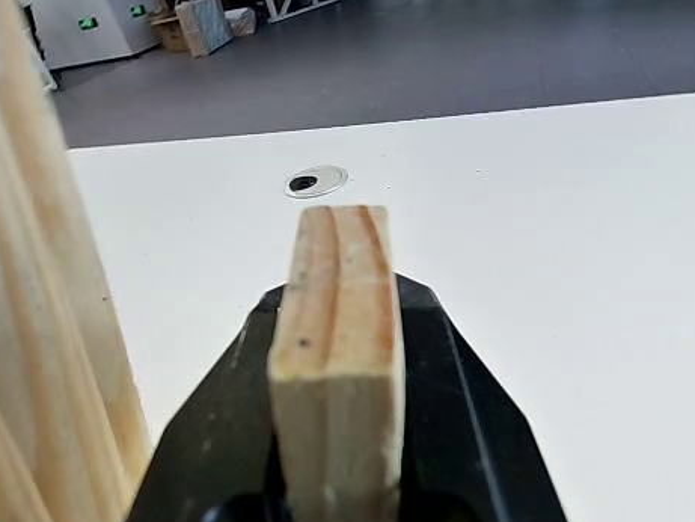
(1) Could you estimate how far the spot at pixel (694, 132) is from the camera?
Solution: It's about 0.339 m away.
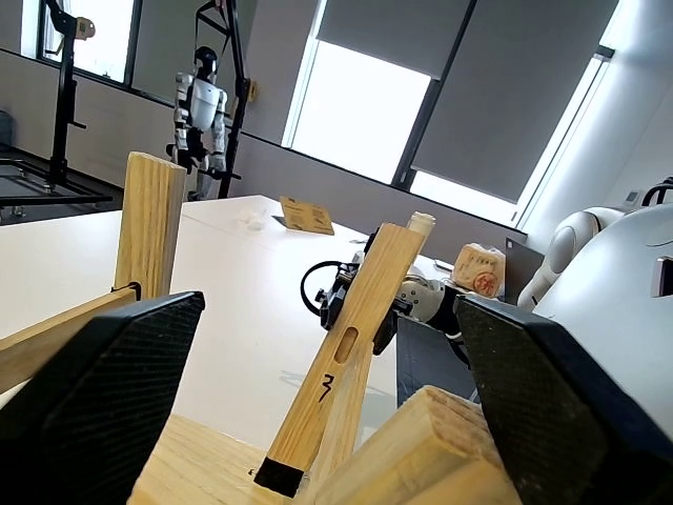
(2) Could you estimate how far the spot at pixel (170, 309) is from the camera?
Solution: It's about 0.082 m away.
